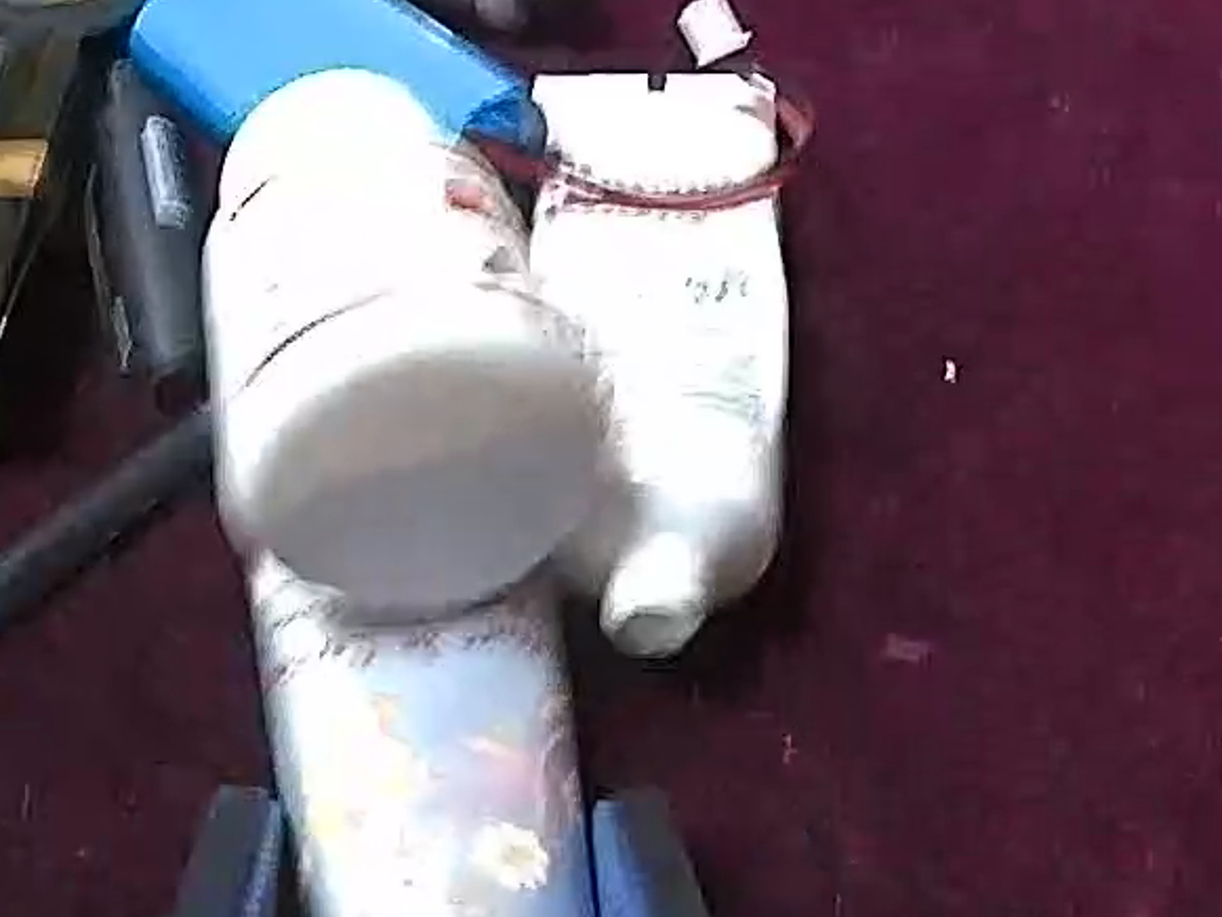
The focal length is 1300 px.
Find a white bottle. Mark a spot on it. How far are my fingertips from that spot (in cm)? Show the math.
Where the fingertips would meet: at (440, 885), depth ~ 12.9 cm
White bottle: at (404, 411), depth ~ 11.3 cm
Forward = object depth - fingertip depth = 11.3 - 12.9 = -1.6 cm
Right of the fingertips ~ -0.3 cm
Down from the fingertips ~ -4.7 cm
Distance = sqrt(forward**2 + right**2 + down**2) = sqrt((-1.6)**2 + (-0.3)**2 + (-4.7)**2) = 5.0 cm
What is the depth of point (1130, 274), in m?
0.169
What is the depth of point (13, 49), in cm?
19.4
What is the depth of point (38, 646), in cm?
14.9
